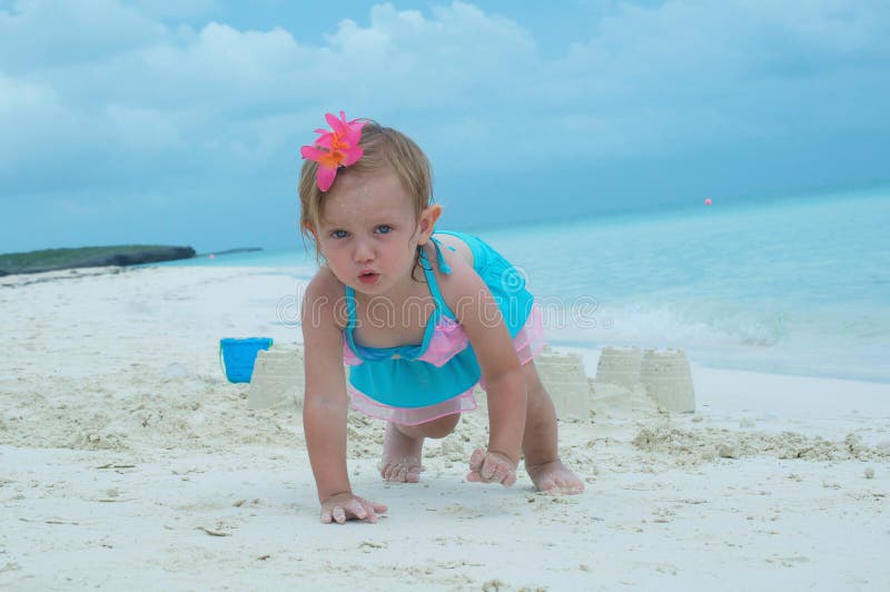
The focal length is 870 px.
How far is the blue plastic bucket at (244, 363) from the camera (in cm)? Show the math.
Edge pixels: (219, 345), (273, 345)
True span ≈ 30.8 cm
Apparent span = 273 - 219 = 54 px
Depth = focal length * true span / apparent span = 870 * 30.8 / 54 = 496.2 cm
